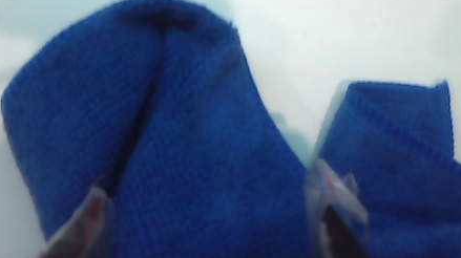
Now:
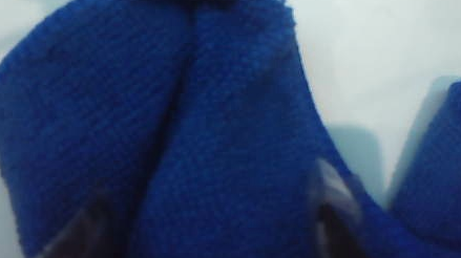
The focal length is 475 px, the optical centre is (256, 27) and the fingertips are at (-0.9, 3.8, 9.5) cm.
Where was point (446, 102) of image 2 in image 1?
[346, 97]
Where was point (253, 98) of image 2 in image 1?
[208, 95]
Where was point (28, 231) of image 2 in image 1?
[44, 196]
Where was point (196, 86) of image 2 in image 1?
[165, 87]
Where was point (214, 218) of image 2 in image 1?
[176, 182]
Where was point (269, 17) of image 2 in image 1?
[219, 35]
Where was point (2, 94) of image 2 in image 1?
[20, 95]
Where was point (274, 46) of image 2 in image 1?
[224, 57]
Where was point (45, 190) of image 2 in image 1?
[54, 164]
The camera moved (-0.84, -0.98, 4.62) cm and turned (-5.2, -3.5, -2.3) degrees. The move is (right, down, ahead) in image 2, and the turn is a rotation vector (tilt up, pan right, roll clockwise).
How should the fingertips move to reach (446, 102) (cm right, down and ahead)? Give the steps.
Same point in image 1: (346, 97)
Lens distortion: small
With the camera's turn undone = (346, 97) rotated by (5.2, 3.5, 2.3) degrees = (373, 58)
Disparity in x = 373 - 446 = -73 px
Pixels from centre = 373 - 256 = 117 px
Depth = (focal length * move right - pixels from centre * move ahead) / disparity = (475 * (-0.84) - 117 * 4.62) / (-73) = (-399 - 540.54) / (-73) = -939.54 / (-73) = 12.9 cm
Right of the camera = (x - centre x) * depth / focal length = (446 - 256) * 12.9 / 475 = 5.2 cm
Down from the camera = (y - centre y) * depth / focal length = (102 - 27) * 12.9 / 475 = 2.0 cm
Offset = (right, down, depth) - fingertips = (5.2, 2.0, 12.9) - (-0.9, 3.8, 9.5) = (6.1, -1.8, 3.4) cm
Is that point where the fingertips would close? no
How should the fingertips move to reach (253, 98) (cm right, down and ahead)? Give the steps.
Same point in image 1: (208, 95)
Lens distortion: small
With the camera's turn undone = (208, 95) rotated by (5.2, 3.5, 2.3) degrees = (236, 50)
Disparity in y = 50 - 98 = -48 px
Pixels from centre = 50 - 27 = 23 px
Depth = (focal length * move down - pixels from centre * move ahead) / disparity = (475 * (-0.98) - 23 * 4.62) / (-48) = (-465.5 - 106.26) / (-48) = -571.76 / (-48) = 11.9 cm
Right of the camera = (x - centre x) * depth / focal length = (253 - 256) * 11.9 / 475 = -0.1 cm
Down from the camera = (y - centre y) * depth / focal length = (98 - 27) * 11.9 / 475 = 1.8 cm
Offset = (right, down, depth) - fingertips = (-0.1, 1.8, 11.9) - (-0.9, 3.8, 9.5) = (0.8, -2.0, 2.4) cm
Is that point where the fingertips would close? no
